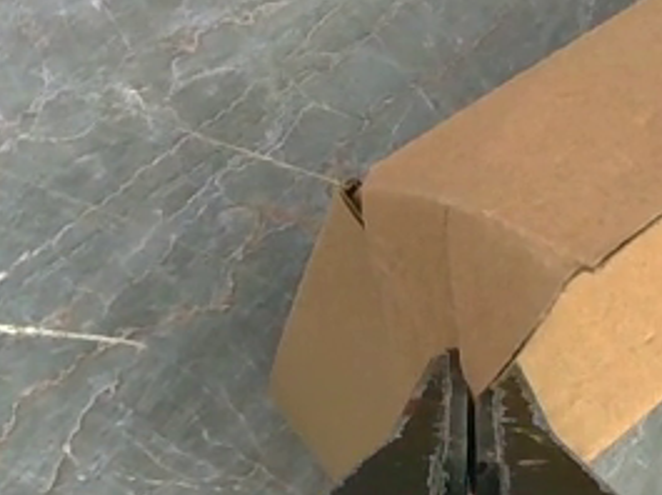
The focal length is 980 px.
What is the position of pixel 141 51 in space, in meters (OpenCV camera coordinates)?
(-0.066, -0.070, 0.365)

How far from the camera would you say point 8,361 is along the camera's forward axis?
32.7 cm

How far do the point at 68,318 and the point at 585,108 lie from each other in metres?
0.218

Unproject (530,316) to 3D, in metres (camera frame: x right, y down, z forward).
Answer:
(0.026, 0.009, 0.124)

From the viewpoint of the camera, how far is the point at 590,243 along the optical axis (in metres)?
0.123

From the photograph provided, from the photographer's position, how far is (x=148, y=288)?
0.339 meters

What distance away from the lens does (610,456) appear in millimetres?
341

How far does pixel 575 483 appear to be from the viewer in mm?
91

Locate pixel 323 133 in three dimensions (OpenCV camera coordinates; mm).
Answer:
(-2, -42, 365)

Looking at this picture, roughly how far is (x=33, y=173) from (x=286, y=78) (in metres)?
0.093

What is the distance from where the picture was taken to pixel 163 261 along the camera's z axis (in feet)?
1.124

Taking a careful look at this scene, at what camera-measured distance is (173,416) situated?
1.075 ft

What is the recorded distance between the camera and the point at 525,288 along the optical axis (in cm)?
12.6

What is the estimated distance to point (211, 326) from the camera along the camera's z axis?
33.8 centimetres
